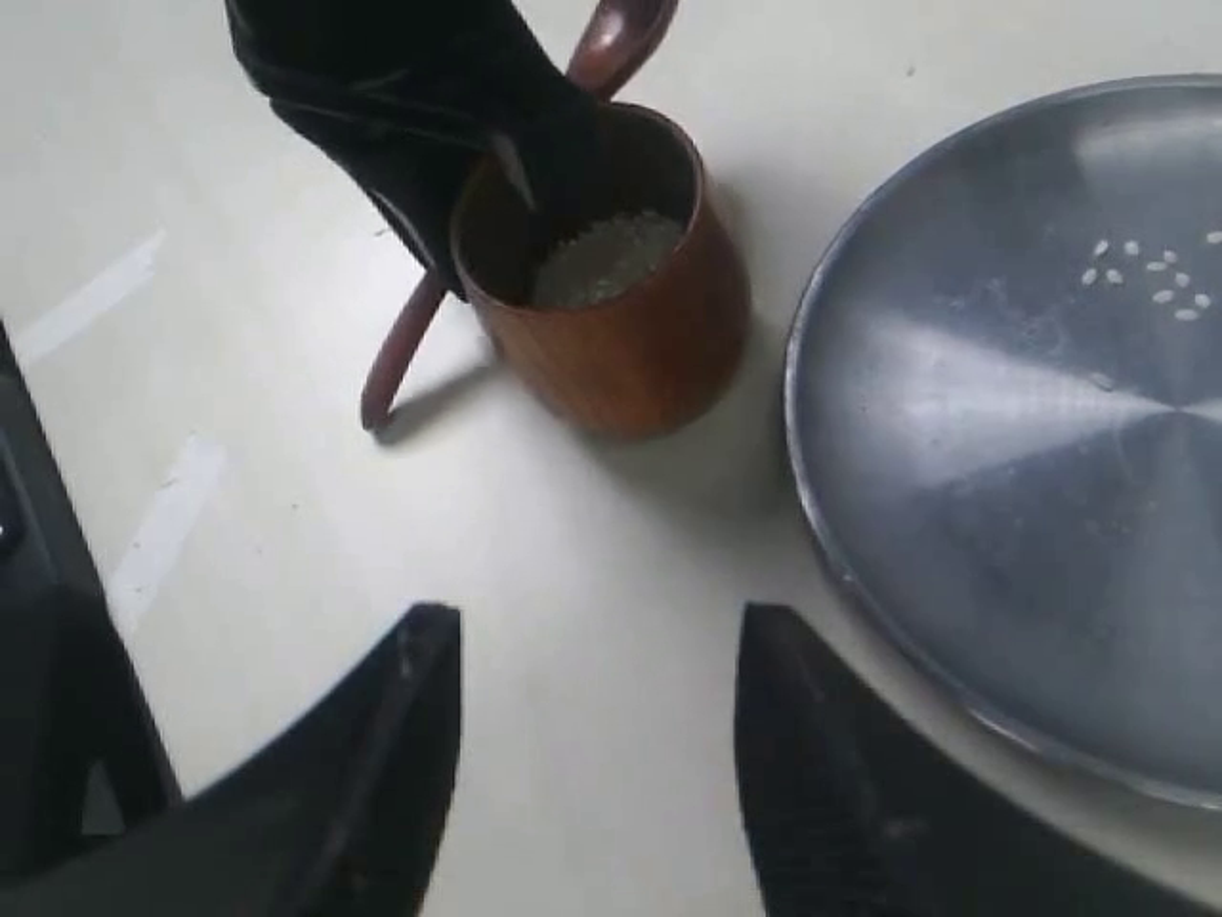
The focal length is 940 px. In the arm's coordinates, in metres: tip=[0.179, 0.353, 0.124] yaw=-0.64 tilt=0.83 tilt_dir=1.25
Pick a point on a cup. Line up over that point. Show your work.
Cup: pixel (634, 363)
Where the gripper would land: (761, 755)
Offset right in the picture ≈ -0.019 m
Offset up in the picture ≈ 0.089 m
Picture right, in the arm's axes = (cos(yaw), sin(yaw)) = (cos(-0.64), sin(-0.64)) = (0.802, -0.597)
Picture up, in the arm's axes = (-sin(yaw), cos(yaw)) = (0.597, 0.802)
Move = offset right · picture right + offset up · picture up = -0.019 · (0.802, -0.597) + 0.089 · (0.597, 0.802) = (0.038, 0.083) m
New position = tip + move = (0.179, 0.353) + (0.038, 0.083) = (0.217, 0.436) m
Length of the move = √(0.038² + 0.083²) = 0.091 m
Already lined up (within 0.02 m)? 0.091 ≥ 0.02, so no
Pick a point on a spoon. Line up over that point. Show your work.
Spoon: pixel (604, 52)
Where the gripper would land: (761, 755)
Offset right in the picture ≈ -0.021 m
Offset up in the picture ≈ 0.167 m
Picture right, in the arm's axes = (cos(yaw), sin(yaw)) = (cos(-0.64), sin(-0.64)) = (0.802, -0.597)
Picture up, in the arm's axes = (-sin(yaw), cos(yaw)) = (0.597, 0.802)
Move = offset right · picture right + offset up · picture up = -0.021 · (0.802, -0.597) + 0.167 · (0.597, 0.802) = (0.083, 0.146) m
New position = tip + move = (0.179, 0.353) + (0.083, 0.146) = (0.262, 0.499) m
Length of the move = √(0.083² + 0.146²) = 0.168 m
Already lined up (within 0.02 m)? 0.168 ≥ 0.02, so no
